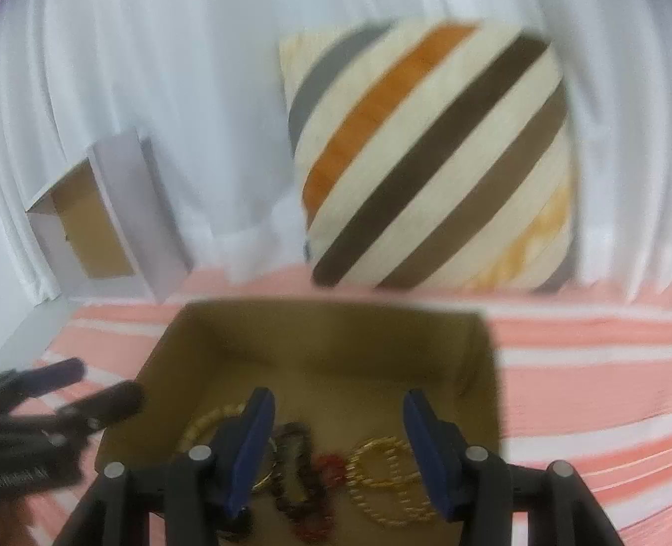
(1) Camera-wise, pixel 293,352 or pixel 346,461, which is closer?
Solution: pixel 346,461
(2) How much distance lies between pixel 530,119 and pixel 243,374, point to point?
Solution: 18.2in
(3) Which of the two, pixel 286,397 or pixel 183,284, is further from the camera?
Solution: pixel 183,284
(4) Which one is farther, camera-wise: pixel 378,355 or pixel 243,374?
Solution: pixel 243,374
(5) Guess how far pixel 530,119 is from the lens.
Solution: 11.2in
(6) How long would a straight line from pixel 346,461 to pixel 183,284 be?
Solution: 18.4in
